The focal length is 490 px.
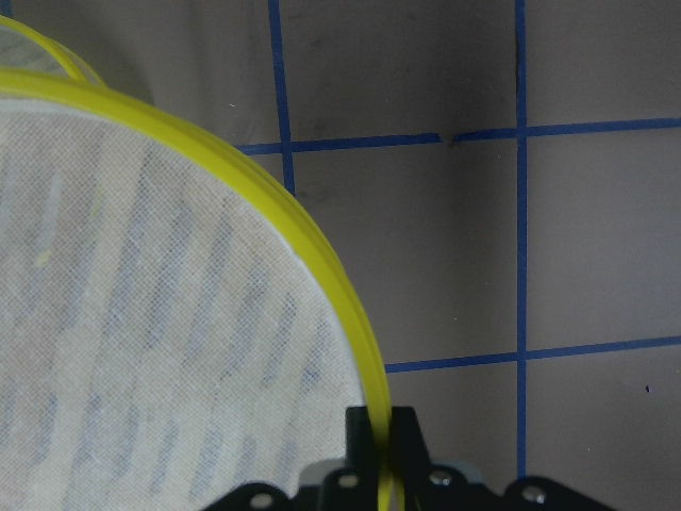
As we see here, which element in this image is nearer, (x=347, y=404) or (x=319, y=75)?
(x=347, y=404)

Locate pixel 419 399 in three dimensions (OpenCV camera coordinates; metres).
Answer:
(0.079, 0.160, 0.534)

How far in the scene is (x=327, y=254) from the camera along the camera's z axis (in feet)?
0.454

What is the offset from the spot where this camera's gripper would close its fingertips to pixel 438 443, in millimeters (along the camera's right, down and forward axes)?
(91, 152, 385)

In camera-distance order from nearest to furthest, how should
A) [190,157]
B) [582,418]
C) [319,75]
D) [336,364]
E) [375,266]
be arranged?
[190,157] → [336,364] → [319,75] → [375,266] → [582,418]

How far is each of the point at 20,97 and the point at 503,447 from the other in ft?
1.839

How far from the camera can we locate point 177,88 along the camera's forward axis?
46.2cm

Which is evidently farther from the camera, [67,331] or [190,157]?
[67,331]

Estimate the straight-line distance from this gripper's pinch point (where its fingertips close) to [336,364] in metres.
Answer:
0.027

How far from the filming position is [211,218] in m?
0.154

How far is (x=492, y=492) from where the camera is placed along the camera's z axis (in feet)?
0.357

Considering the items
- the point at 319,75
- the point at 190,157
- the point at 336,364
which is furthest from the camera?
the point at 319,75

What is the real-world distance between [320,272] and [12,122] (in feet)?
0.327

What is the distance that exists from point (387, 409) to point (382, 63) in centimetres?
40.0

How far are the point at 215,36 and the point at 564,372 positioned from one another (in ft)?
1.635

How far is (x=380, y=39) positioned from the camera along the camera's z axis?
0.467 m

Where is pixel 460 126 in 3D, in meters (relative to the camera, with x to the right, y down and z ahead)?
(0.112, -0.125, 0.487)

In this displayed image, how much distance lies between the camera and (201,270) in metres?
0.159

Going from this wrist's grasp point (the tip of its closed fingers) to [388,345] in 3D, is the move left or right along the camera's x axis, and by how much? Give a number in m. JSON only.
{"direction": "right", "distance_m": 0.034}

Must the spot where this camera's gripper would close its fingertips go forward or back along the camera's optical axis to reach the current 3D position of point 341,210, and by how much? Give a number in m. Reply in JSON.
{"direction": "forward", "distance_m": 0.333}

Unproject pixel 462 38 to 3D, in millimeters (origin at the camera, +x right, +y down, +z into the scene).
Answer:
(111, -205, 473)

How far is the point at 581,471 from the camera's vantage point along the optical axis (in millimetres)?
564

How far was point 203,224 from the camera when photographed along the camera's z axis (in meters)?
0.155

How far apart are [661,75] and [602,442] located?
40.2cm

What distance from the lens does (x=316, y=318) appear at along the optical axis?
15.9cm

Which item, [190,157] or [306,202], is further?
[306,202]

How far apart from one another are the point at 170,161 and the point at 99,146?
0.021 metres
